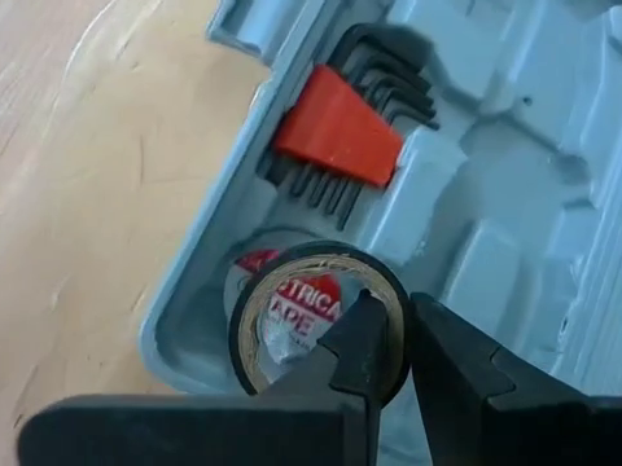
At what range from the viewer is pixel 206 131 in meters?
0.134

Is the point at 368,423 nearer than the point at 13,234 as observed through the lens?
Yes

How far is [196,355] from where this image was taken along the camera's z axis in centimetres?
11.0

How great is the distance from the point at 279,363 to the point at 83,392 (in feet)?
0.187

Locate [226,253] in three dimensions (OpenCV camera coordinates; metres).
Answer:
(-0.022, 0.005, 0.115)

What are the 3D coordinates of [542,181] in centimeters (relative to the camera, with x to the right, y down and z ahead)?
(8.4, -1.9, 14.5)

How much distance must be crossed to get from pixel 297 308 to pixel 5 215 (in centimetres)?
8.3

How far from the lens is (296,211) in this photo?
12.3 cm

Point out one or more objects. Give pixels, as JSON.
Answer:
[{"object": "electrical tape roll", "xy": [314, 330]}]

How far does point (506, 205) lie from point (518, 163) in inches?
0.65

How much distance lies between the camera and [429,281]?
132mm

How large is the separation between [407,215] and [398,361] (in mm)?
47

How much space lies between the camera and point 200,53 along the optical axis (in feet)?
0.445

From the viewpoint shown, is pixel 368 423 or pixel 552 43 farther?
pixel 552 43

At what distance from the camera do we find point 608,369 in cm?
12.6

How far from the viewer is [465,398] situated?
0.060 meters

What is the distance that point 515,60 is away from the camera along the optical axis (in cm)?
14.6

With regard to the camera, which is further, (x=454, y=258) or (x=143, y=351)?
(x=454, y=258)
